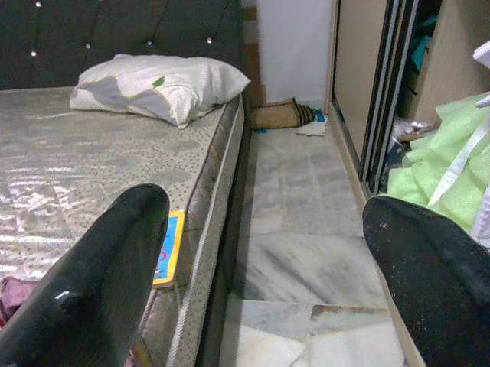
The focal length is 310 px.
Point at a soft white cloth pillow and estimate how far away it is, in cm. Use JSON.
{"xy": [176, 89], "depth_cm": 100.9}
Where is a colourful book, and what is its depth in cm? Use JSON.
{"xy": [169, 254], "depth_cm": 57.2}
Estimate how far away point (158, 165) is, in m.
0.853
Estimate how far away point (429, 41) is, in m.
0.961
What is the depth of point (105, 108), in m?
1.220
